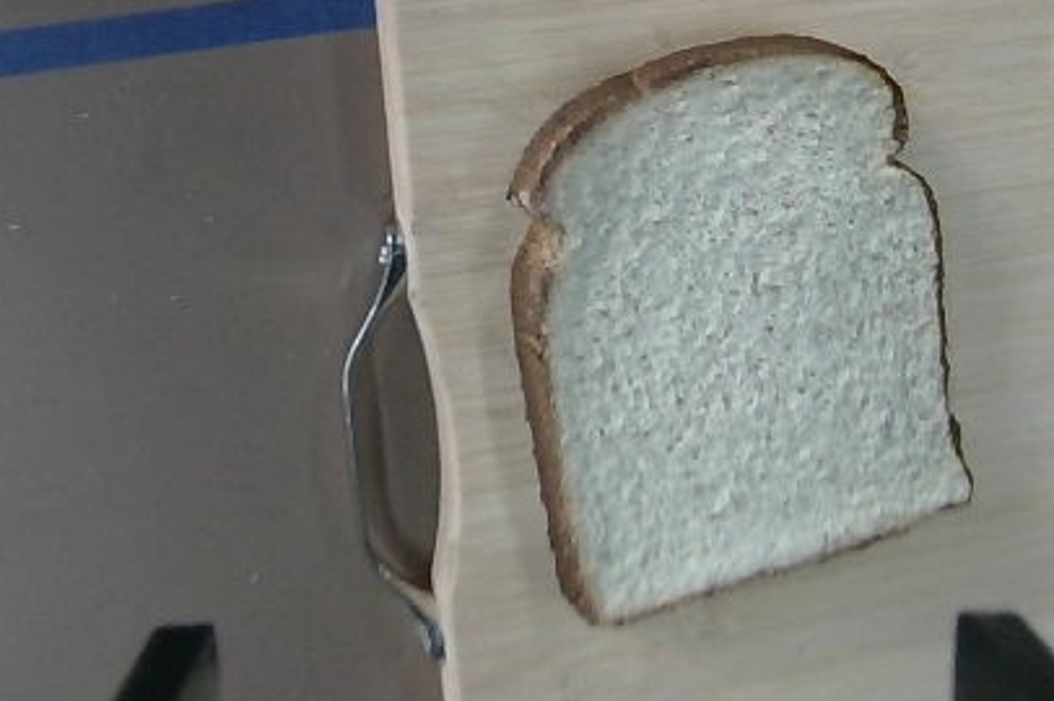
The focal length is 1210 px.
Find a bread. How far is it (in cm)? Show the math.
Position in the image: (728, 281)
Edge pixels: (520, 358), (939, 284)
Apparent span = √((939 − 520)² + (358 − 284)²) = 425 px
Physical span ≈ 10.4 cm
Distance from the camera = focal length × physical span ÷ apparent span = 1210 × 10.4 ÷ 425 = 29.6 cm
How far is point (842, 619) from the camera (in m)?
0.332
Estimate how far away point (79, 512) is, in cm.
29.1
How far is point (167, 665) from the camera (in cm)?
13.3
